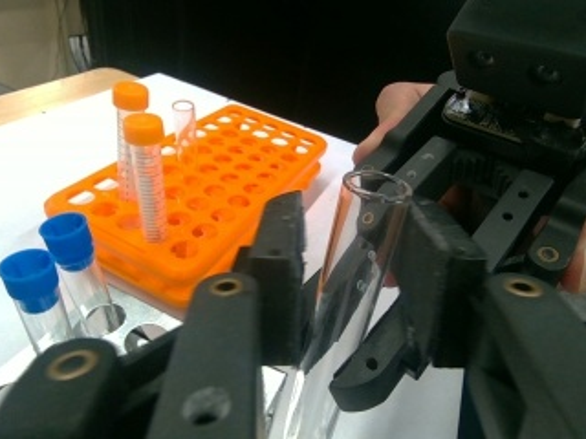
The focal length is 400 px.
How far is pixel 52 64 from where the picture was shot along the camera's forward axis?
1612 millimetres

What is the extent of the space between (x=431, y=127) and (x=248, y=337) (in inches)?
4.42

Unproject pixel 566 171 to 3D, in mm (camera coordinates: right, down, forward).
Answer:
(82, -15, 115)

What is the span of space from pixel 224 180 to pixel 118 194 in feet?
0.275

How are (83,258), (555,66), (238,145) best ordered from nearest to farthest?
(555,66), (83,258), (238,145)

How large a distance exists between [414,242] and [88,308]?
0.494ft

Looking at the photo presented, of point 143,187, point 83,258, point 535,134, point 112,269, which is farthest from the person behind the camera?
point 112,269

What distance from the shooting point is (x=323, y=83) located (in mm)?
1131

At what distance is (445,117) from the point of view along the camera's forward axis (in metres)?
0.134

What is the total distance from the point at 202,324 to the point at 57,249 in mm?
110

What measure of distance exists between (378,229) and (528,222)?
0.058 meters

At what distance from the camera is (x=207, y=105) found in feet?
1.774

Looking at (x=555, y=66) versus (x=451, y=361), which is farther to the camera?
(x=555, y=66)

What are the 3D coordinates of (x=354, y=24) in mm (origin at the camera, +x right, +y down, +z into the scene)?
(159, -503, 1012)

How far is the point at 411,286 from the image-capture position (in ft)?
0.275

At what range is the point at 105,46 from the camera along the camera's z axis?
131.5cm

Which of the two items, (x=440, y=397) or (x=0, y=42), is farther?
(x=0, y=42)

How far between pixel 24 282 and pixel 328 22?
108.0 cm

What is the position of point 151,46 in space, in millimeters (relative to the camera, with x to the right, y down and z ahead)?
(-478, -585, 1348)

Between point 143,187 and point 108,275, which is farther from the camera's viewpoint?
point 108,275

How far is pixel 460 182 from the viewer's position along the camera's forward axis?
0.446ft

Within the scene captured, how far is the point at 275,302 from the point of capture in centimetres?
7.6

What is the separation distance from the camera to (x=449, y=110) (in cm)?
13.4
